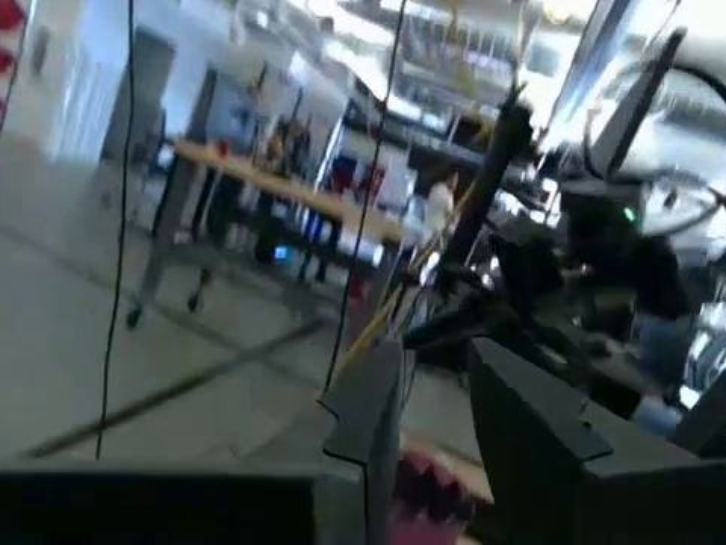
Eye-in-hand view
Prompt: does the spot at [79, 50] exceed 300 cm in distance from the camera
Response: Yes.

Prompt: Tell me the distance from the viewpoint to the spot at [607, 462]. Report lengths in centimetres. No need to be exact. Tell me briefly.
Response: The camera is separated from the spot at [607, 462] by 5 cm.

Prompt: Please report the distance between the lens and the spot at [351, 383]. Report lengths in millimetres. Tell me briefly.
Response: The spot at [351, 383] lies at roughly 80 mm from the camera.

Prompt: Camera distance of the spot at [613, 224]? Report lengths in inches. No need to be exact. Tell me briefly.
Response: Measured from the camera, the spot at [613, 224] is 15 in away.

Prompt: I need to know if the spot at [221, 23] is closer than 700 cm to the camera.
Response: Yes.

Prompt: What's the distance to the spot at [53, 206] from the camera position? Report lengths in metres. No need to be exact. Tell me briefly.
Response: The spot at [53, 206] lies at roughly 4.18 m from the camera.

